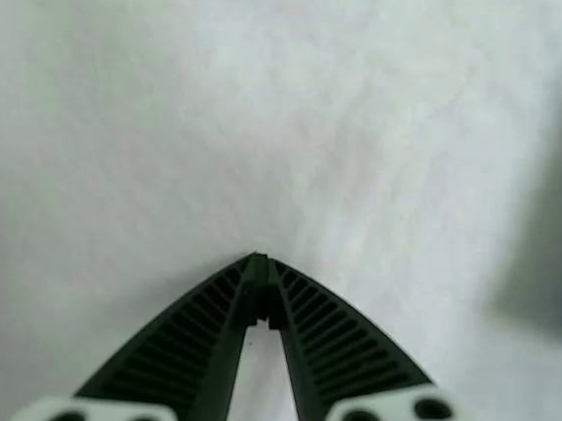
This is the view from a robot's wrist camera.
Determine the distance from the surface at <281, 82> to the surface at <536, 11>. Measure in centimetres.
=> 6.8 centimetres
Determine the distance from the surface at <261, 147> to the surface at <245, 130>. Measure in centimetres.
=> 0.6 centimetres
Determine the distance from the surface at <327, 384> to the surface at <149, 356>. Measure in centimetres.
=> 3.5 centimetres
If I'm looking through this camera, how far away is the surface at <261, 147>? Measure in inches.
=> 4.8 inches
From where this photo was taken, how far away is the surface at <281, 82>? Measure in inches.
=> 4.8 inches
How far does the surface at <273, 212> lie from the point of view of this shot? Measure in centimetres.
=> 12.4 centimetres
